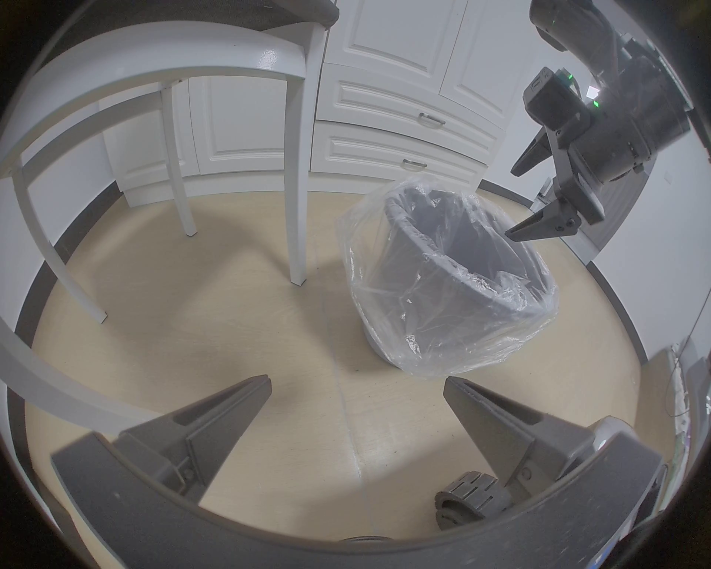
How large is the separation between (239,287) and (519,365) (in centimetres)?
67.1

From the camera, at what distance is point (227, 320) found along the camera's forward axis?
0.312m

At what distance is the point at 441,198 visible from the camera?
24.8cm

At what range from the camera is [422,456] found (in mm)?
226

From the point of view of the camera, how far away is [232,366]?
0.870 ft

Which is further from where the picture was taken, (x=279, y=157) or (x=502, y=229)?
(x=279, y=157)

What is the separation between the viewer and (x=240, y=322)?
31.6cm

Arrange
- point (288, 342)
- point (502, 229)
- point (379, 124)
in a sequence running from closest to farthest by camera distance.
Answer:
point (502, 229) → point (288, 342) → point (379, 124)

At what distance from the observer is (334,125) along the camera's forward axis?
0.508 m

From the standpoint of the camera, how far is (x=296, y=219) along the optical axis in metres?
0.276

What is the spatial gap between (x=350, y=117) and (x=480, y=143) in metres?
0.566

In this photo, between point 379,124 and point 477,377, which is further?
point 379,124

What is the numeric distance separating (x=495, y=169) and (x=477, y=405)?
1980 mm

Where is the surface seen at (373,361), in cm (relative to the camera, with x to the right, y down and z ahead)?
(3.2, 13.3, 32.2)

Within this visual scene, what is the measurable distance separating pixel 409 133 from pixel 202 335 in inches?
32.83

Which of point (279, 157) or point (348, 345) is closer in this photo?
point (348, 345)

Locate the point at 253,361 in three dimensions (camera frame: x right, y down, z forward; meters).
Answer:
(-0.166, 0.124, 0.279)

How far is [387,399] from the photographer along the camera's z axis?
0.282 metres

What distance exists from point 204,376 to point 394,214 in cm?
35.9

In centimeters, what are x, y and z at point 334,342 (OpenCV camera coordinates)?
(-3.6, 10.1, 33.1)

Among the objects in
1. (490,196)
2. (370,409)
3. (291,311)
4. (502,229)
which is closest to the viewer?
(502,229)

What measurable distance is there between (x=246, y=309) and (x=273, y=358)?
0.369 ft

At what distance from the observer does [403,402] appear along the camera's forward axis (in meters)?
0.282
